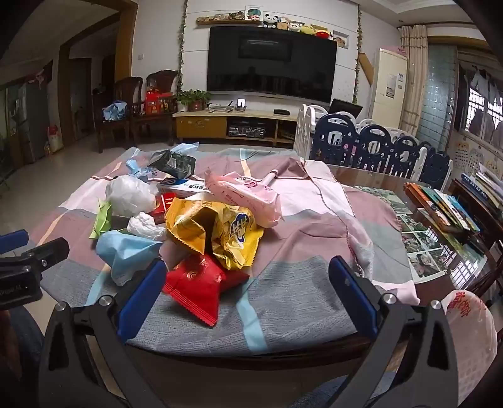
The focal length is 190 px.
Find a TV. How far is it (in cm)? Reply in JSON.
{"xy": [275, 61], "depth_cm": 195.3}
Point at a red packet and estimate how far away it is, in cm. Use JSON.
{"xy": [196, 282], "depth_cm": 17.5}
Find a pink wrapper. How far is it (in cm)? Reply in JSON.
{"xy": [233, 189], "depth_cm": 27.7}
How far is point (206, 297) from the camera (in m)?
0.172
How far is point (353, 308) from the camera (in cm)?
7.0
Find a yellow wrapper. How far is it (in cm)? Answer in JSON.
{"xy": [222, 228], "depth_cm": 19.0}
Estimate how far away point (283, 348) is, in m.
0.130
